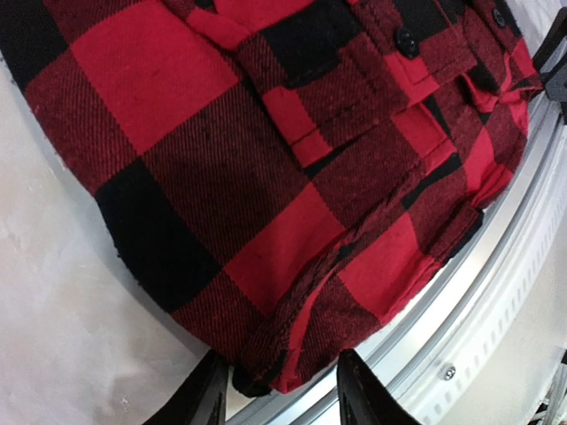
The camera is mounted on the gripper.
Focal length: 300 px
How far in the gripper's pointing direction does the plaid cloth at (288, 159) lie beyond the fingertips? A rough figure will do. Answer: 0.03 metres
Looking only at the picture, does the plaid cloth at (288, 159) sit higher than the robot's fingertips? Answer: yes
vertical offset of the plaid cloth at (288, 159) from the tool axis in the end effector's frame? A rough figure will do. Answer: 0.06 metres up
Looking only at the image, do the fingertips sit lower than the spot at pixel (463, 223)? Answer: yes
